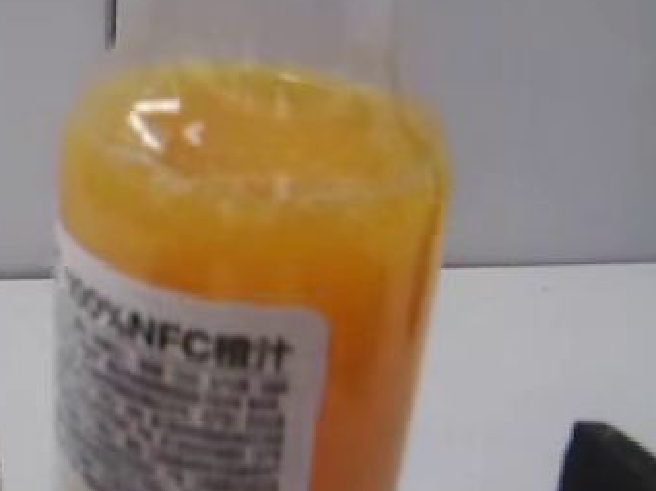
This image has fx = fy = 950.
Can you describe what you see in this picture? A close, blurry view shows a clear bottle of orange liquid with a white printed label, standing in front of a pale grey background, with a dark object at the lower right edge.
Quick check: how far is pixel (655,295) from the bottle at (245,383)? 29.2 centimetres
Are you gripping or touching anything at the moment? No, I can't see my gripper holding or touching anything.
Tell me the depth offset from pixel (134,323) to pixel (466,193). 25.6 centimetres
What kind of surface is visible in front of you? It is a plain white surface with a light grey backdrop behind it.
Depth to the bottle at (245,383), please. 10.8 centimetres
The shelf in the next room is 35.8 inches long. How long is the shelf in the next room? The shelf in the next room is 35.8 inches long.
